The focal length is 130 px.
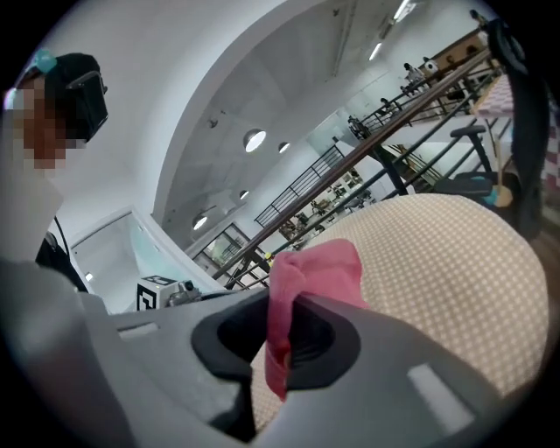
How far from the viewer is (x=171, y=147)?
1025 millimetres

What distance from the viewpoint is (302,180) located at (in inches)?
289.93

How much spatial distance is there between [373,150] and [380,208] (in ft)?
1.50

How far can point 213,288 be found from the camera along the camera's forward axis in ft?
5.25

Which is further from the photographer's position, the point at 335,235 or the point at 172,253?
the point at 172,253

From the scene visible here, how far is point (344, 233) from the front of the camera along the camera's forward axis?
2.069 feet

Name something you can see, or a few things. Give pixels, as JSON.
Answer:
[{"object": "cloth", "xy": [314, 271]}]

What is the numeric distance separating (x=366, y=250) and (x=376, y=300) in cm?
20.3

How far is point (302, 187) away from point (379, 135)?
712.6cm

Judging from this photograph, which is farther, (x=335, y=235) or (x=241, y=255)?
(x=241, y=255)

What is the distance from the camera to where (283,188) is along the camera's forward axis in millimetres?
7679

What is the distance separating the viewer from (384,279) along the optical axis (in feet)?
0.97

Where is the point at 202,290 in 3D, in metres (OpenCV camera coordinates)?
(-1.062, 0.910, 1.533)

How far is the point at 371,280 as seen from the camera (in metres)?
0.33

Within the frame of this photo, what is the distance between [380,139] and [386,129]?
0.297ft

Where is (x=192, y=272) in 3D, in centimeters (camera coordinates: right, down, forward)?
(-117.9, 66.3, 152.6)

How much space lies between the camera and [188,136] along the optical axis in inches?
42.92
